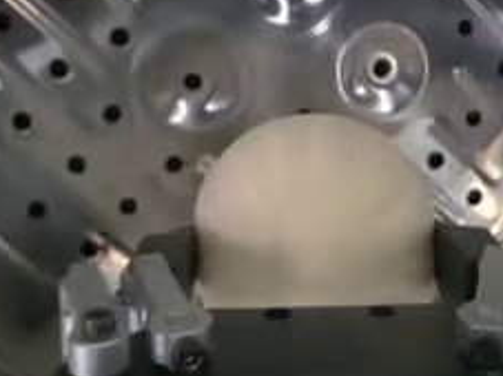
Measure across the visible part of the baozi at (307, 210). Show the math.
Real span ≈ 7.3 cm
Opposite edges: (196, 210), (433, 210)
Span in the image = 433 − 196 = 237 px
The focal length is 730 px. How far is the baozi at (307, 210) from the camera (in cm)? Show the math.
Distance from the camera = focal length × real span / span in the image = 730 × 7.3 / 237 = 22.5 cm
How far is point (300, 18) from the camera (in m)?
0.26
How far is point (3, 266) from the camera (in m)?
0.24
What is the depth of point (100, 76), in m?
0.26
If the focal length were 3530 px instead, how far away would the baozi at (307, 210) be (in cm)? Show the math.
Distance from the camera = focal length × real span / span in the image = 3530 × 7.3 / 237 = 108.7 cm
